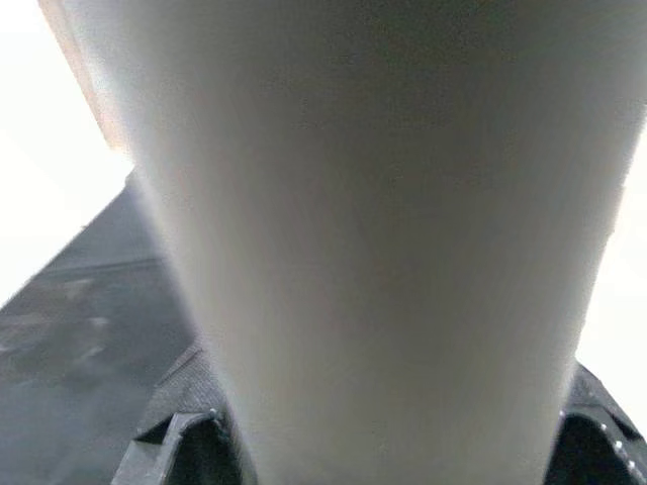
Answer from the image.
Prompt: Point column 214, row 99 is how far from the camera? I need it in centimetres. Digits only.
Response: 4.1

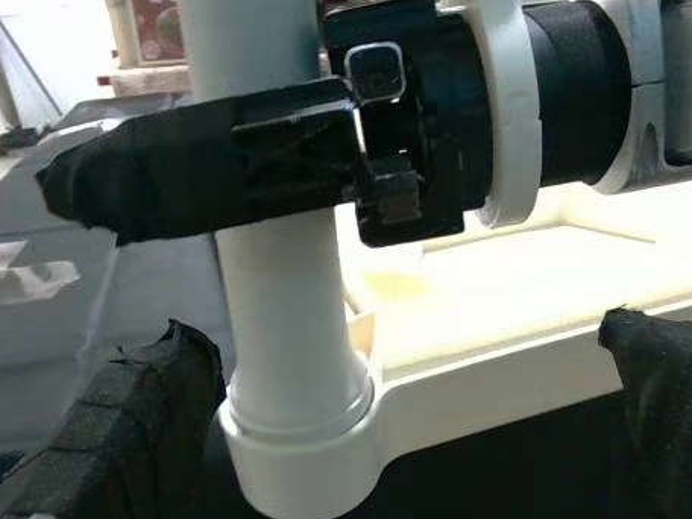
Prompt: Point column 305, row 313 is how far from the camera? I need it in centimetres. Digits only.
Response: 18.3

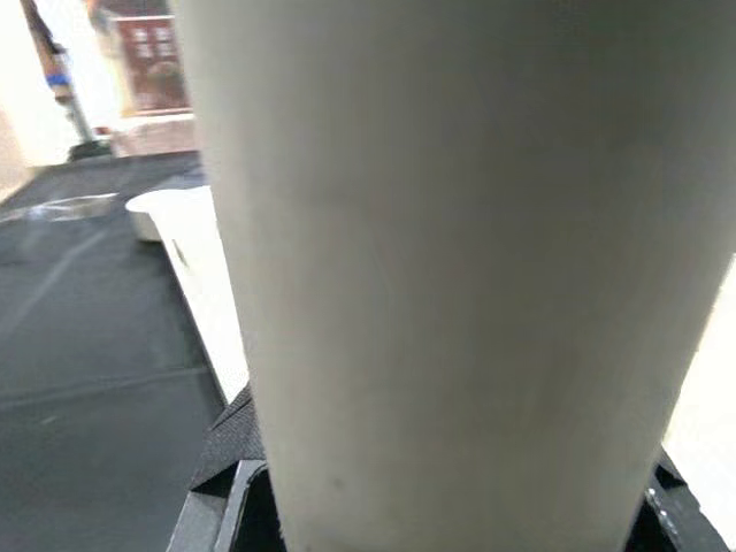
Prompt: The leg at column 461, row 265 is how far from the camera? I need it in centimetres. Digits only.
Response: 4.2

